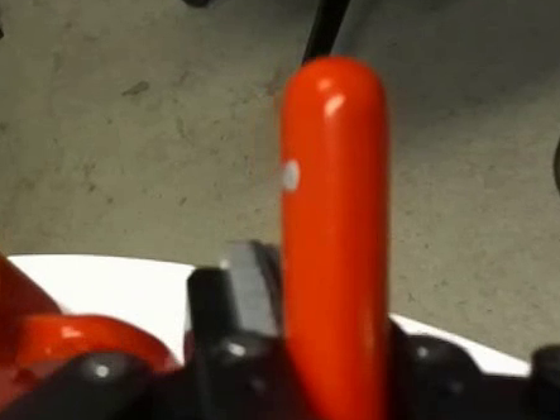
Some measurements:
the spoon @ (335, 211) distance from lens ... 4.7 in
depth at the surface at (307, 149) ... 4.7 in
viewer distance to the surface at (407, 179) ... 49.7 in
